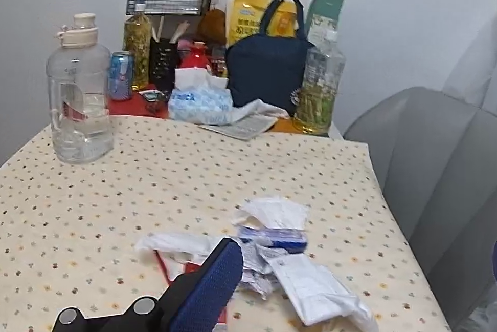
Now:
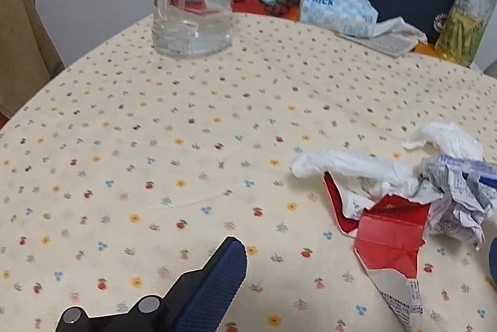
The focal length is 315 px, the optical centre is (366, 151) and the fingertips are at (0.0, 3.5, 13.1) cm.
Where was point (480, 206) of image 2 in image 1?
[261, 266]
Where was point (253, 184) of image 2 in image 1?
[118, 261]
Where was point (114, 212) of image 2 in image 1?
[34, 284]
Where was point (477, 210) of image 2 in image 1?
[254, 269]
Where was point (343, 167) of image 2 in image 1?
[164, 246]
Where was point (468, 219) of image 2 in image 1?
[248, 277]
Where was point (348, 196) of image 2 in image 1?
[175, 266]
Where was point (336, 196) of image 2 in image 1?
[163, 267]
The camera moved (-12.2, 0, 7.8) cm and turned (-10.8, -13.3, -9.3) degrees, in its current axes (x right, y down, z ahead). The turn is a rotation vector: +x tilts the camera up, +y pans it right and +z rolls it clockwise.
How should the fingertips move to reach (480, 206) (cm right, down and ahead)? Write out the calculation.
In image 1: (261, 266)
Lens distortion: too large to triangulate
Depth by eye ≈ 20.0 cm
Right of the camera ≈ 7.7 cm
Down from the camera ≈ 3.7 cm
From the fingertips = (right, down, depth) - fingertips = (7.7, 3.7, 20.0) - (0.0, 3.5, 13.1) = (7.7, 0.2, 6.9) cm
Between the fingers? no
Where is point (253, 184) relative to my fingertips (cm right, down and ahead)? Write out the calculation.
In image 1: (118, 261)
Lens distortion: too large to triangulate
Depth by eye ≈ 23.0 cm
Right of the camera ≈ -8.6 cm
Down from the camera ≈ 2.5 cm
From the fingertips = (right, down, depth) - fingertips = (-8.6, 2.5, 23.0) - (0.0, 3.5, 13.1) = (-8.6, -1.0, 9.9) cm
Between the fingers? no
